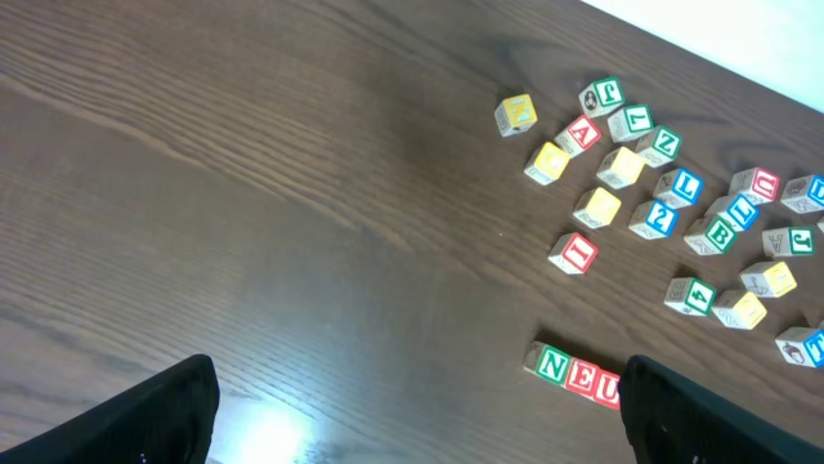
- you're the gripper. is the yellow cube at (599, 204) less than 6 in from your fingertips? Answer yes or no.
- no
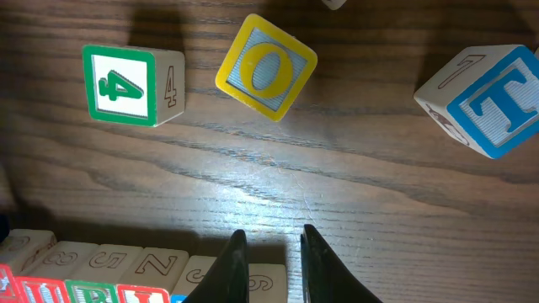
- you're the gripper. is the yellow cube less than 1.7 in from your fingertips? Answer yes or no.
- no
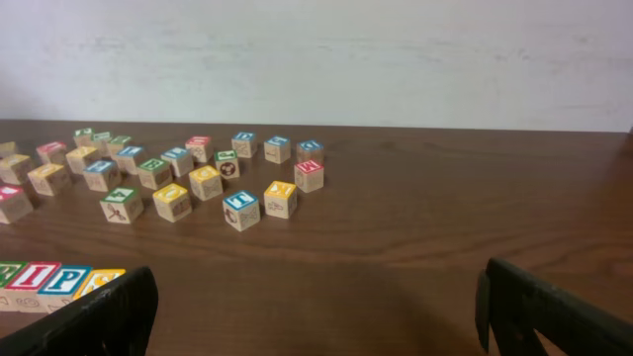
- you're the gripper. is the cube at (240, 206) less than 5 in from your fingertips? Answer yes or no.
- no
